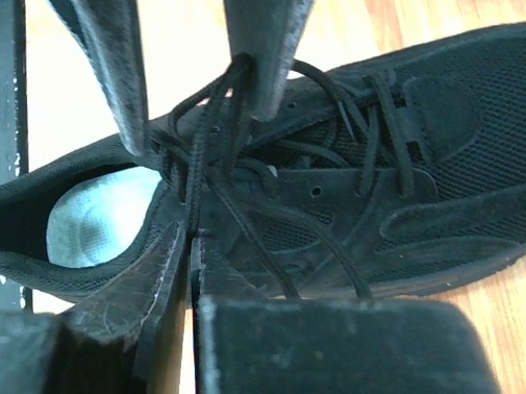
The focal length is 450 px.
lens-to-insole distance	239 millimetres
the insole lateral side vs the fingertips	left
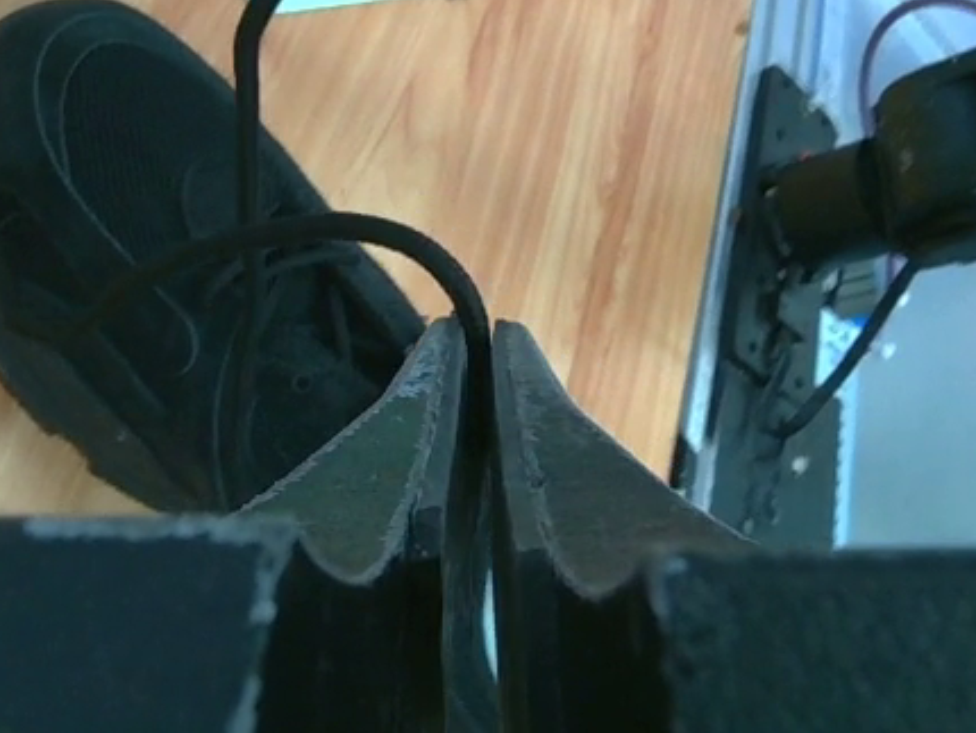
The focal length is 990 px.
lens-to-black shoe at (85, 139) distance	240 millimetres
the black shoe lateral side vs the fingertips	left
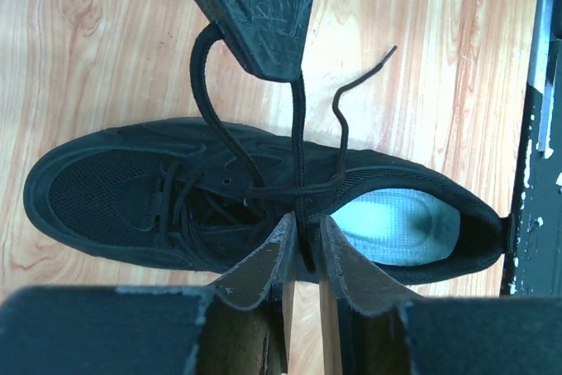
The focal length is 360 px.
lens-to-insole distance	240 millimetres
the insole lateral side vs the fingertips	right
